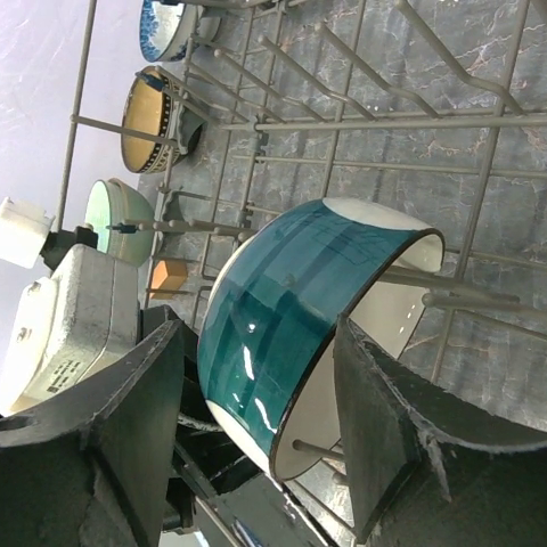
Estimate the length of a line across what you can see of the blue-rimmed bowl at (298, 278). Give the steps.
True size ≈ 9.2 cm
Edges: (226, 430), (385, 208)
Size in pixels = √((385 − 226)² + (430 − 208)²) = 273 px
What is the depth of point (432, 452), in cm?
6.0
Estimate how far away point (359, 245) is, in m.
0.153
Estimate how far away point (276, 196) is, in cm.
40.4
